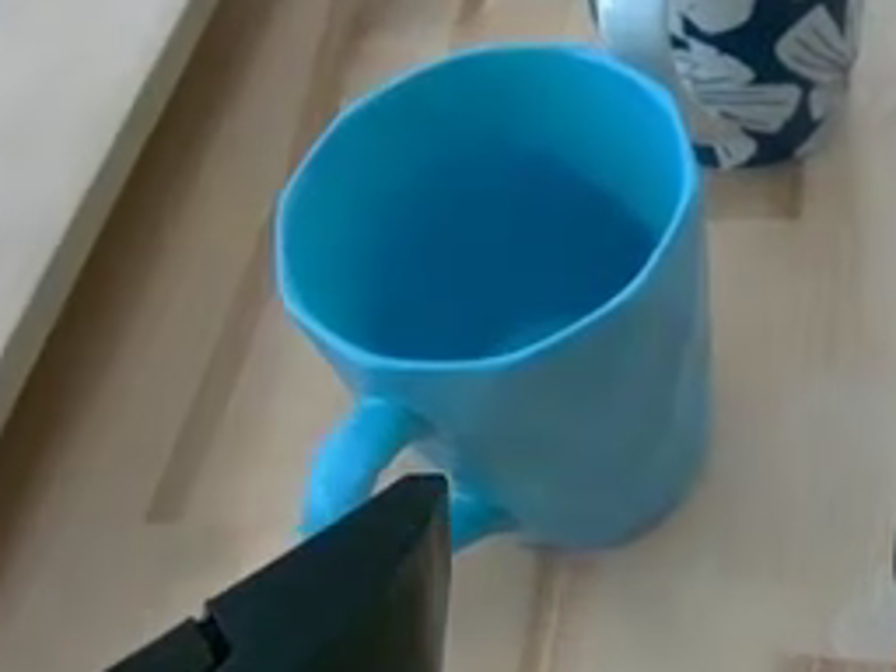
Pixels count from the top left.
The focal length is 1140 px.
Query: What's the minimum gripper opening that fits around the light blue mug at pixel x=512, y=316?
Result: Around 86 mm
